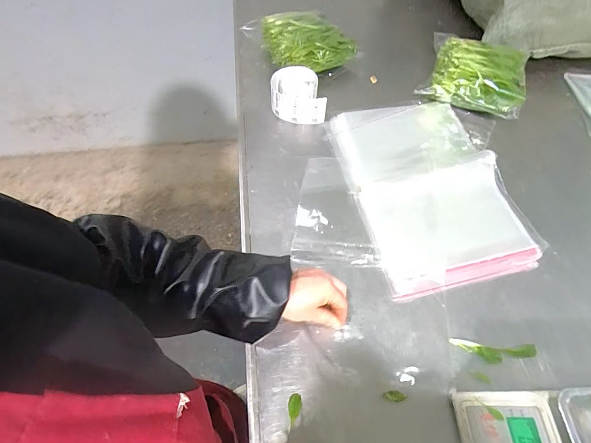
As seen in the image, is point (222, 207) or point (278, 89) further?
point (222, 207)

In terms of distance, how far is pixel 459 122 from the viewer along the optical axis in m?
0.686

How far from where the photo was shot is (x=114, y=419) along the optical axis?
18.2 centimetres

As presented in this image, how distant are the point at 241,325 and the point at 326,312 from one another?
112mm

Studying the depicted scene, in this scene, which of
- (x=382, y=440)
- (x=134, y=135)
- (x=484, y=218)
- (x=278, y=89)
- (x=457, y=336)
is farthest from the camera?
(x=134, y=135)

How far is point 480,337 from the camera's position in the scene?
1.514ft

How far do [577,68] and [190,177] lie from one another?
1.403 m

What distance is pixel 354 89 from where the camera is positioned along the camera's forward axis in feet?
2.452

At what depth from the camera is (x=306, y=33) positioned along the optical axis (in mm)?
685

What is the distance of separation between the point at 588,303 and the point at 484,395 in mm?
253

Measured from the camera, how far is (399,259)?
0.501 metres

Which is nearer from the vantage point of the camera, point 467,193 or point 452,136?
point 467,193

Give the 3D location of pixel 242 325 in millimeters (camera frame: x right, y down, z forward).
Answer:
(-65, 127, 387)

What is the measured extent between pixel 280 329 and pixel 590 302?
47.9cm

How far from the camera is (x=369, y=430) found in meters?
0.415

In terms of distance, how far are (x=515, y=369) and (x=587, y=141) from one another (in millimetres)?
517

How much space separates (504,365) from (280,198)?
1.374ft

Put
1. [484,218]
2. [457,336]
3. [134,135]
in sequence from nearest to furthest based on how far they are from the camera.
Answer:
[457,336] → [484,218] → [134,135]

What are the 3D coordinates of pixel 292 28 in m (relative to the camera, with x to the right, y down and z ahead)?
(-0.006, -0.427, 0.704)

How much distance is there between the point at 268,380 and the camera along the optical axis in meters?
0.429

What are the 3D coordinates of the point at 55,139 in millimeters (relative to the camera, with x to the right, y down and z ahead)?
(-1095, -374, 1456)

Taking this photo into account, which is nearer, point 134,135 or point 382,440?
point 382,440

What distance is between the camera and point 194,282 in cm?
35.1
